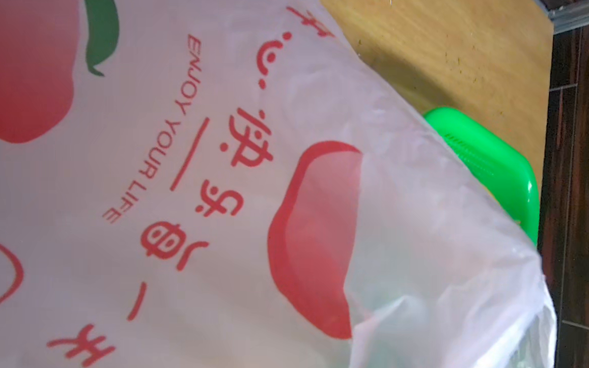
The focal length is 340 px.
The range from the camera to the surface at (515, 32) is 54.5 centimeters.
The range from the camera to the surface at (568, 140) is 62.6 centimeters.
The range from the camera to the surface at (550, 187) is 64.3 centimeters.
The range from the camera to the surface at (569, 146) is 62.2 centimeters.
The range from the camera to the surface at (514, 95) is 54.4 centimeters.
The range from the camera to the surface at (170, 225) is 18.7 centimeters.
